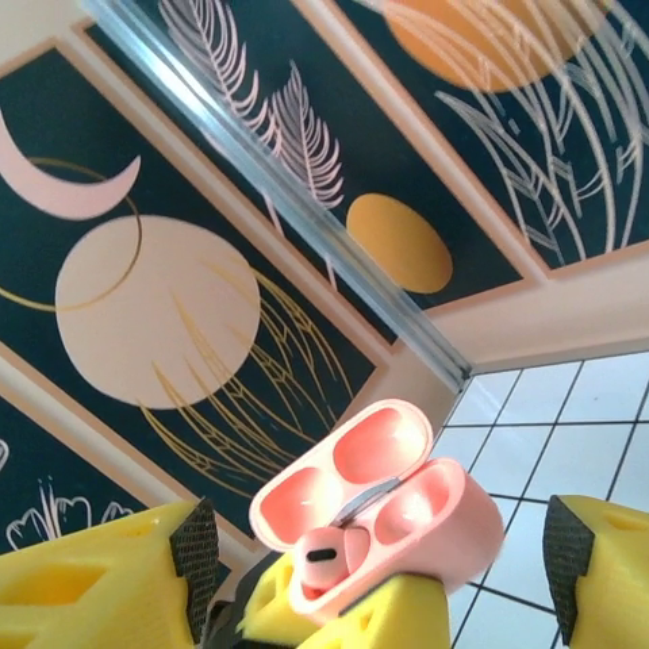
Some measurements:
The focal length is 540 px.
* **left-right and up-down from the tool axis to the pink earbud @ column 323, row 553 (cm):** left: 1 and down: 4
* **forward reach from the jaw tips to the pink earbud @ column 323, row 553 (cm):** 3
